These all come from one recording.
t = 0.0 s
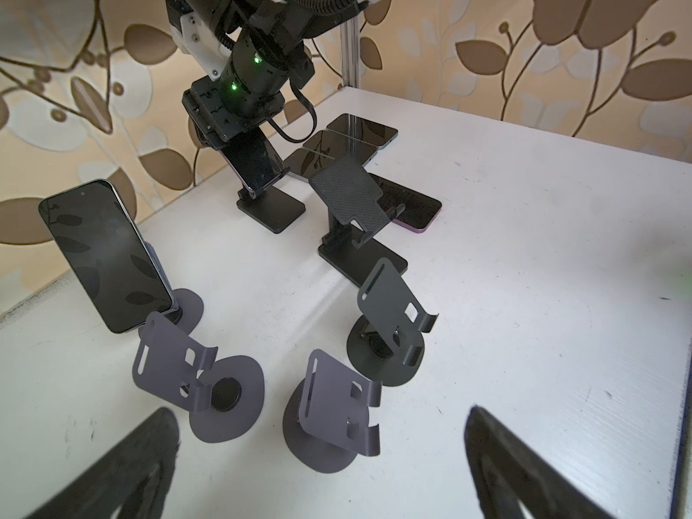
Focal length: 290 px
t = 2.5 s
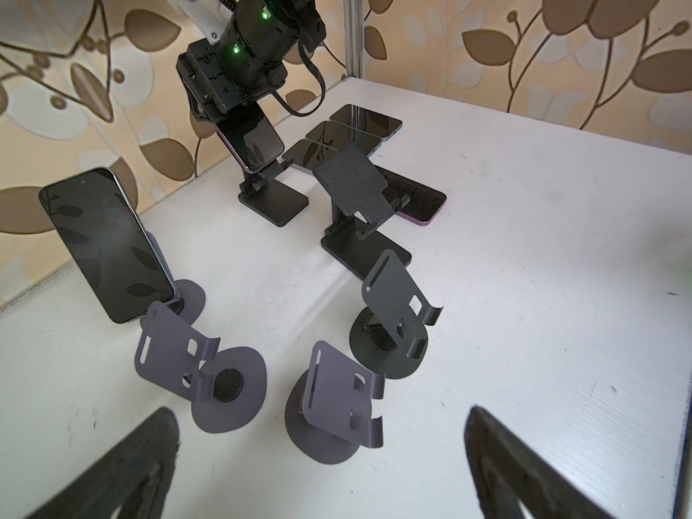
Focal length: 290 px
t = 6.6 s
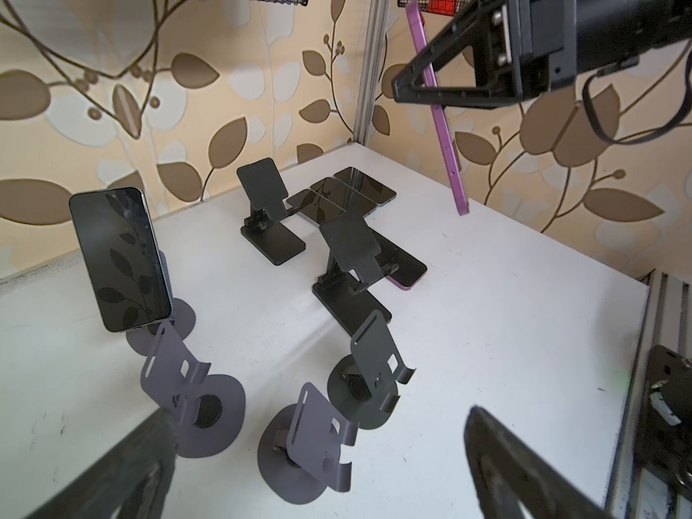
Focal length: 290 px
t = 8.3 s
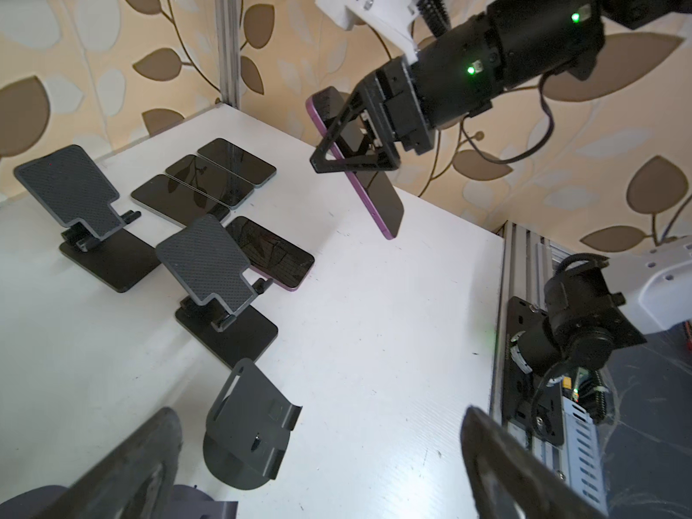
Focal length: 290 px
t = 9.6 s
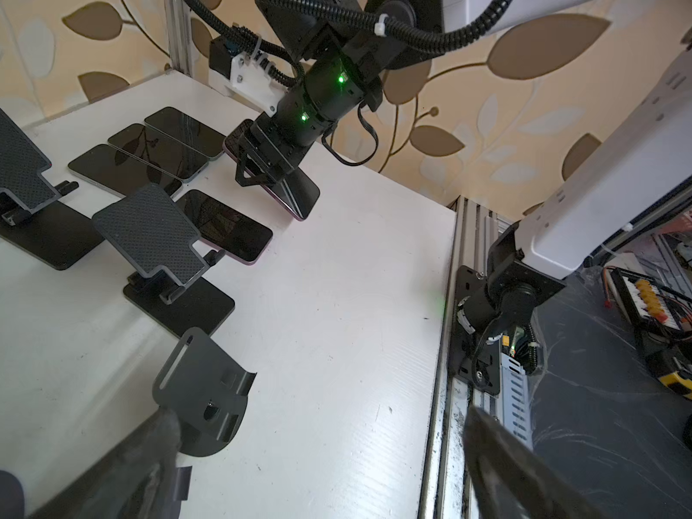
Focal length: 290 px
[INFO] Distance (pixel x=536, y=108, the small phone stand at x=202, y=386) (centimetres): 65.6
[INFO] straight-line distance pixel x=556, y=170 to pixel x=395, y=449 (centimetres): 57.2
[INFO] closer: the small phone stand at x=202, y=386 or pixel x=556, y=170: small phone stand at x=202, y=386
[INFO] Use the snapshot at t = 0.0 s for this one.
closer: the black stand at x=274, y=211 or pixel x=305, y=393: pixel x=305, y=393
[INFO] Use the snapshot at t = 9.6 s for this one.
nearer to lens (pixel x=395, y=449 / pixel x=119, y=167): pixel x=395, y=449
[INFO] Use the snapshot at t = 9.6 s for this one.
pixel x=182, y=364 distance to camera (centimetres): 21.6
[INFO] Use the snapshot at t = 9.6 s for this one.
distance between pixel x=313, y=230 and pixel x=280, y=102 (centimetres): 19.9
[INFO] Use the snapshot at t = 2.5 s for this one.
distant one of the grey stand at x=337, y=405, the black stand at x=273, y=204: black stand
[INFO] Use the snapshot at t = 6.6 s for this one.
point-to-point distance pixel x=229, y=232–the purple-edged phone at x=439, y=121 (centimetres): 42.6
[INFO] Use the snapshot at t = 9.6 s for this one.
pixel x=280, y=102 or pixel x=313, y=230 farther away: pixel x=313, y=230
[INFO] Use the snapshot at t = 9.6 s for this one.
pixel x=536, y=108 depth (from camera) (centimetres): 54.6
